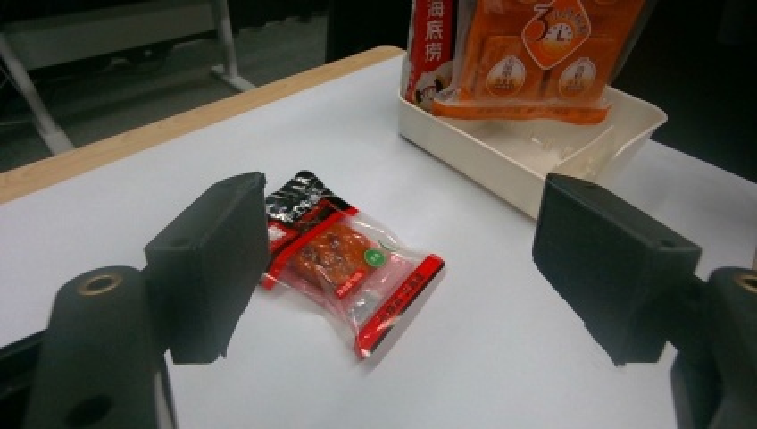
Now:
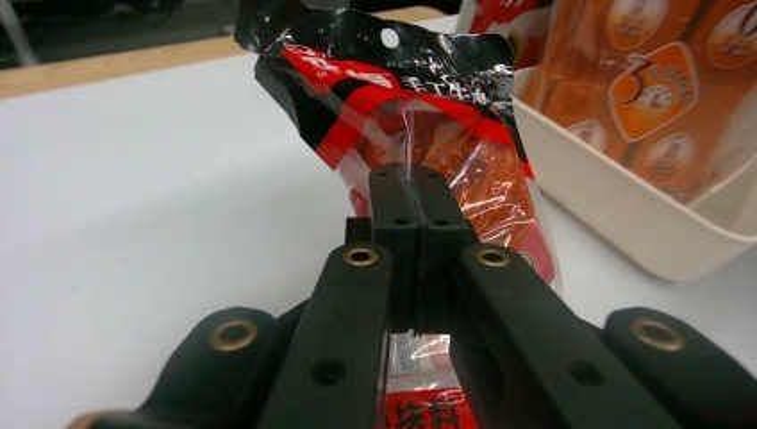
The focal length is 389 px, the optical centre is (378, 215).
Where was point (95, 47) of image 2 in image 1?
[99, 100]
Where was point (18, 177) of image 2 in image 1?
[138, 208]
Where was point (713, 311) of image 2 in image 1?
hidden
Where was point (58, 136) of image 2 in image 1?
[151, 181]
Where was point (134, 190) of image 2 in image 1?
hidden
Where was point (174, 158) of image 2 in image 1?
hidden
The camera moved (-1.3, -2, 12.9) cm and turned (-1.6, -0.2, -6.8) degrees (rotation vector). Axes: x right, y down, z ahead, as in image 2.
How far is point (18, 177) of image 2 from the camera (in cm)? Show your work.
Match in image 1: (138, 208)
Lens distortion: small
Corrected for the turn = (138, 208) rotated by (1.6, 0.2, 6.8) degrees = (143, 169)
Shift in x = 143 - 18 = 125 px
Pixels from centre = 143 - 378 = -235 px
Depth = (focal length * move right - pixels from centre * move ahead) / shift = (389 * (-1.3) - (-235) * 12.9) / 125 = (-505.7 - (-3031.5)) / 125 = 2525.8 / 125 = 20.2 cm
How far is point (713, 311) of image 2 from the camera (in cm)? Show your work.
Match in image 1: hidden, so can't triangulate
Depth by eye ~ 22.7 cm
